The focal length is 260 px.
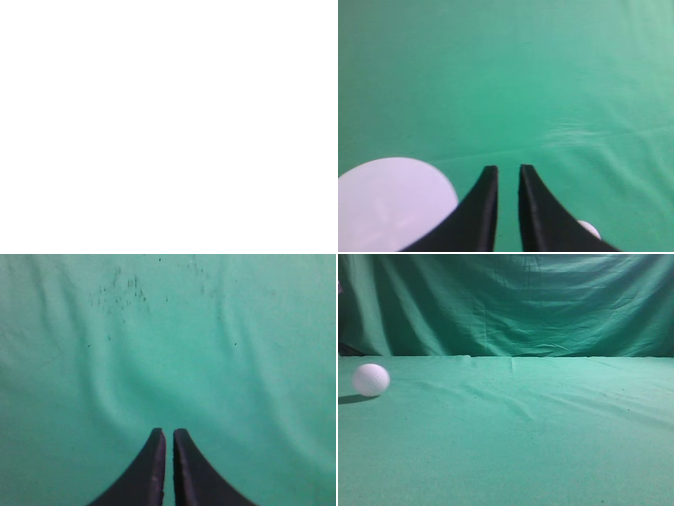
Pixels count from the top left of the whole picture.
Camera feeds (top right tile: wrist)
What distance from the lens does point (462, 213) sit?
7.8cm

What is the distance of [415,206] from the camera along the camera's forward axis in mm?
233

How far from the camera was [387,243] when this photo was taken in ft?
0.733

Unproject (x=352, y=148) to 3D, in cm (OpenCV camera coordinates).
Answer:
(-13.4, 2.8, 22.7)

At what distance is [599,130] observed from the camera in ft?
0.978

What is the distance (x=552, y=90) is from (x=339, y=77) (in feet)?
0.677

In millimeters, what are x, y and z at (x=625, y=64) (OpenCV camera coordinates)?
(145, -64, 314)

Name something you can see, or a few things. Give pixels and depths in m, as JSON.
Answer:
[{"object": "round white plate", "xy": [390, 201], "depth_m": 0.226}]

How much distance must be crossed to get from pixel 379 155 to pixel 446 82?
0.295 ft

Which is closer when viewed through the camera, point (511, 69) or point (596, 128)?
point (511, 69)

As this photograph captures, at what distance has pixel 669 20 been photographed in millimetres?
338

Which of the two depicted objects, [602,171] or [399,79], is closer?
[399,79]

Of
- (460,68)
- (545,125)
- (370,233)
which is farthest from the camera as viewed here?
(545,125)

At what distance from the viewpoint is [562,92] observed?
0.948 ft

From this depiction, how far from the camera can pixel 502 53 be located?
0.894ft

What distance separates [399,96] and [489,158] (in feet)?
0.339

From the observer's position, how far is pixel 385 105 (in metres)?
0.237

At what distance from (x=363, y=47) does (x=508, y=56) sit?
13.6 centimetres
